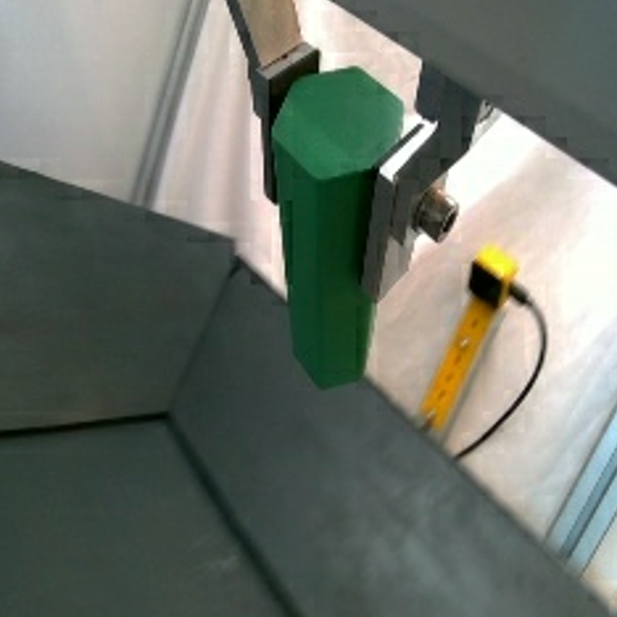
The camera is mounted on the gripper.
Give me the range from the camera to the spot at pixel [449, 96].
Roughly 91 millimeters.
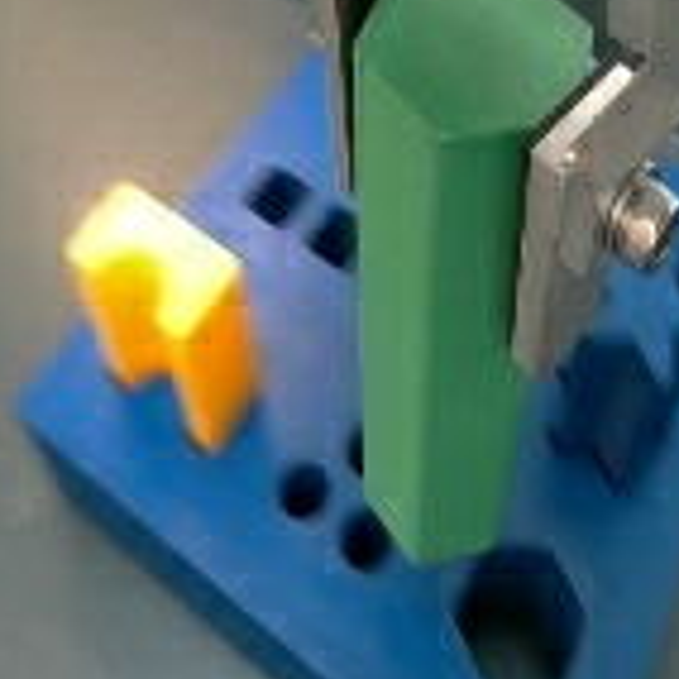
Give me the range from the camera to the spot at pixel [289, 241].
Roughly 318 millimeters.
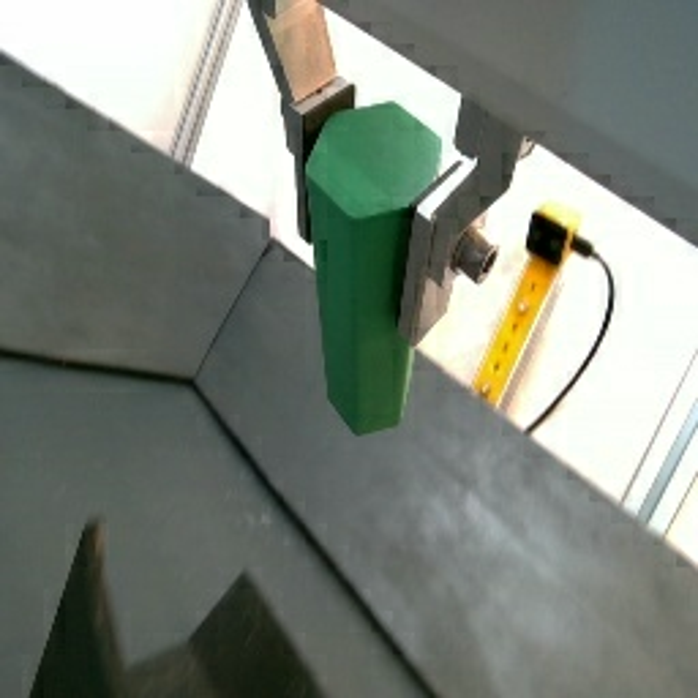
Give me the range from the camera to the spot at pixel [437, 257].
Roughly 111 millimeters.
